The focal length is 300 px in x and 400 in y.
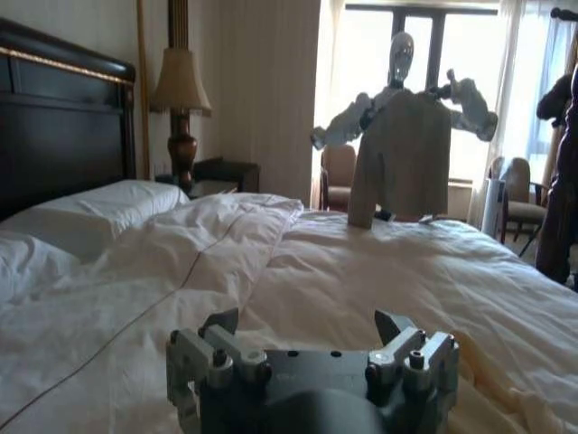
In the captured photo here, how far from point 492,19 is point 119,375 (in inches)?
209.84

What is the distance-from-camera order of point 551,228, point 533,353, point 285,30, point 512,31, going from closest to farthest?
1. point 533,353
2. point 551,228
3. point 285,30
4. point 512,31

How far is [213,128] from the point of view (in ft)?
10.910

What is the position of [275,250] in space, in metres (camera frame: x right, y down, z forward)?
(-0.068, 0.086, 1.106)

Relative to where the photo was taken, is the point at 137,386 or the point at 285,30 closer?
the point at 137,386

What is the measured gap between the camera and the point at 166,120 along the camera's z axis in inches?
91.46

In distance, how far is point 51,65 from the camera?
1.294 m

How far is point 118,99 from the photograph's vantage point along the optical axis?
1.756 meters

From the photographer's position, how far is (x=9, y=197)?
1.174 m

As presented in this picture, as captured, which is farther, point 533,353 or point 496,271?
point 496,271

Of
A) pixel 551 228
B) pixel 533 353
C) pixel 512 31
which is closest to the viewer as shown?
pixel 533 353

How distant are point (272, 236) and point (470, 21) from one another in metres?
4.568

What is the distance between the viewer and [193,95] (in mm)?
2067

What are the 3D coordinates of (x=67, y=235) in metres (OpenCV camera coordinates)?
(-0.822, 0.042, 1.061)

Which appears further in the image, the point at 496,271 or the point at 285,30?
the point at 285,30

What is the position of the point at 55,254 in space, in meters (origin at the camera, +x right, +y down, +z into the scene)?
(-0.764, 0.083, 0.937)

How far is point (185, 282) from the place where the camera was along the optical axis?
768 mm

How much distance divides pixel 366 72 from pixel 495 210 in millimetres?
2235

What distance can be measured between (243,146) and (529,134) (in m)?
3.927

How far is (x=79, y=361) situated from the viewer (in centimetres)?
48.8

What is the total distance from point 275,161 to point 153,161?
5.371 ft

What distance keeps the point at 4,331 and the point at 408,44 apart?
1.951 m

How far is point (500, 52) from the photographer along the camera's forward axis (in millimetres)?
4062
